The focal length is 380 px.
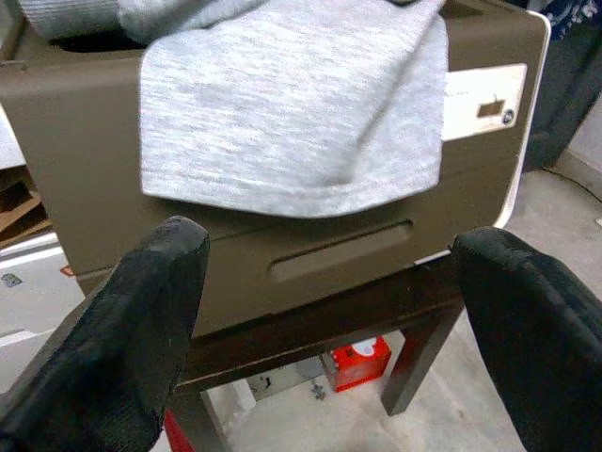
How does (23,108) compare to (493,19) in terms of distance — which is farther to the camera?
(493,19)

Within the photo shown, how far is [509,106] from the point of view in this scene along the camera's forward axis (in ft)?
1.03

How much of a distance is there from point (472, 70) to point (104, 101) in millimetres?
250

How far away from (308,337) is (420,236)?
0.498ft

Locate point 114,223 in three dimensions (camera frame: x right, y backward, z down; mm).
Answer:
(-122, -248, 0)

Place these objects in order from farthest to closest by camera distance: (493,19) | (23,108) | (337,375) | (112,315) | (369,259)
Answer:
1. (337,375)
2. (369,259)
3. (493,19)
4. (23,108)
5. (112,315)

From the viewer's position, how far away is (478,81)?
0.29 m

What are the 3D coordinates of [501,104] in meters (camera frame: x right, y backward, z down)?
(0.163, -0.310, -0.096)

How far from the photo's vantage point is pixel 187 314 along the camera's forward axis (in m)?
0.08

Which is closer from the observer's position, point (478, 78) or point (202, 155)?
point (202, 155)

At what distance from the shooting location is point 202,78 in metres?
0.23

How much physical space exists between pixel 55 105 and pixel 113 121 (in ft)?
0.10

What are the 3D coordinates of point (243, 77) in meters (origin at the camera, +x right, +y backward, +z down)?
(-0.035, -0.228, -0.087)

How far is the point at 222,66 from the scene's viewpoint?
0.23 meters

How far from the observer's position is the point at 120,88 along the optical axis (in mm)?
218

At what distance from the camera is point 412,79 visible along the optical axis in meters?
0.26

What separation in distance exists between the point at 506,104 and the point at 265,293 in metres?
0.26

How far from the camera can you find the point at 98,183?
0.23m

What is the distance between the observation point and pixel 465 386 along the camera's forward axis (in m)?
0.81

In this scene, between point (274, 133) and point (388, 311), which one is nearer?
point (274, 133)

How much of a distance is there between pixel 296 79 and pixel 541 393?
20.6cm

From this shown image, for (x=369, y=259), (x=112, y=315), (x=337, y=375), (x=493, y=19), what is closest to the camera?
(x=112, y=315)

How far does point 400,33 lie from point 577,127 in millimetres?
1115
